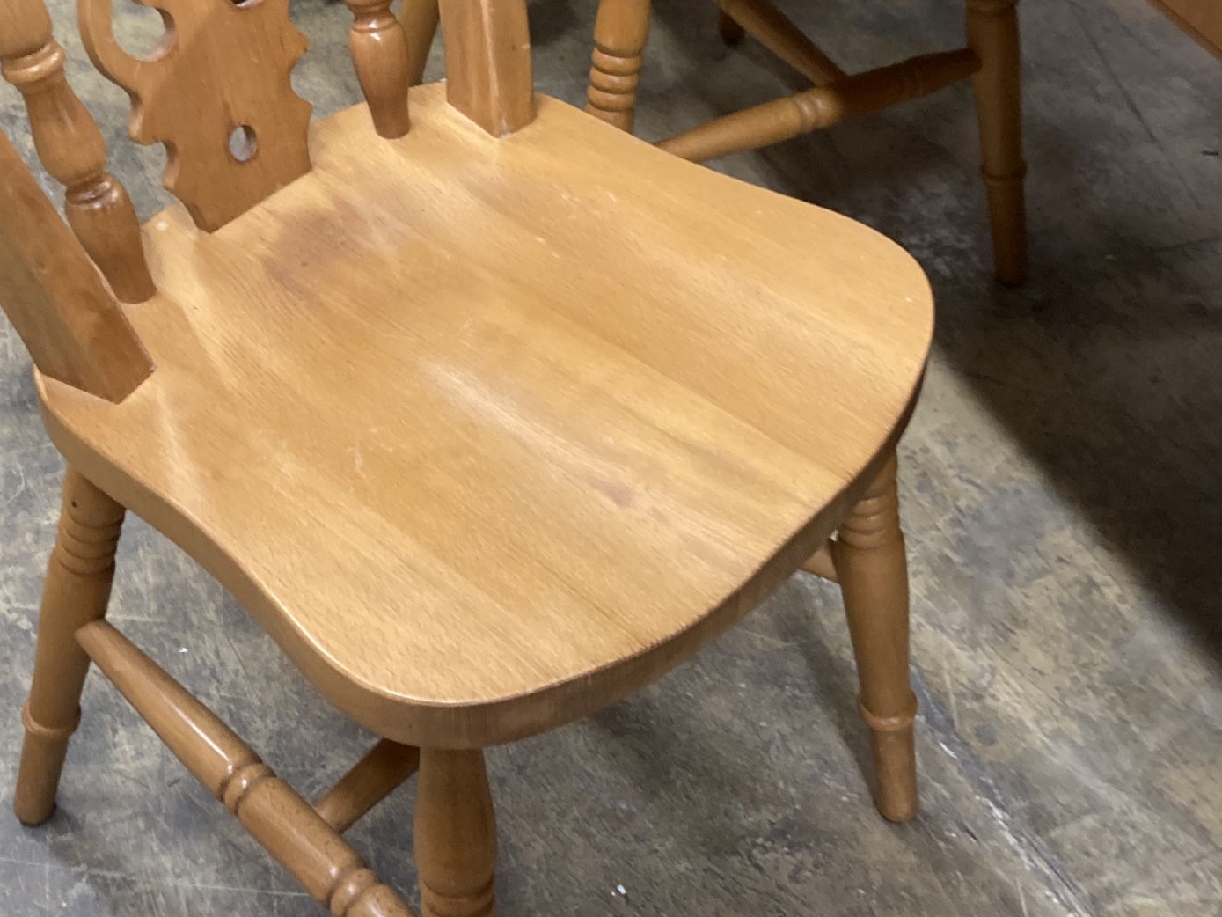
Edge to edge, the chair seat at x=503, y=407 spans 42.8 centimeters.
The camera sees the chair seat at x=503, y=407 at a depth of 110.4 centimeters.
